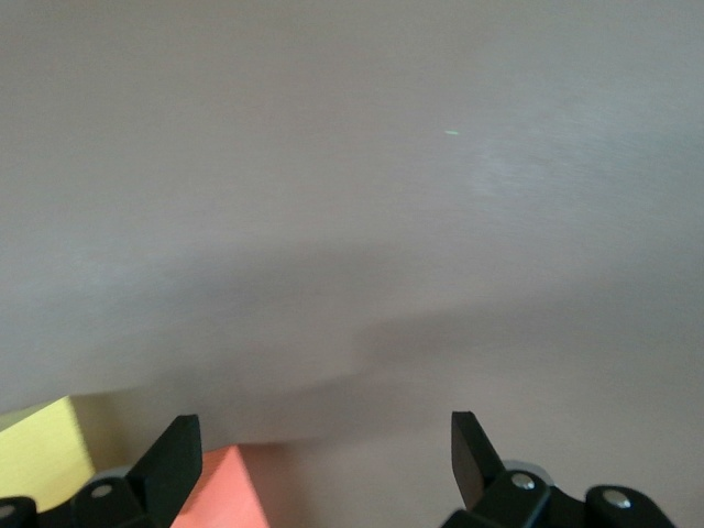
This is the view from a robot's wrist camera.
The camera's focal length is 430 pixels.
orange block (x, y): (215,491)
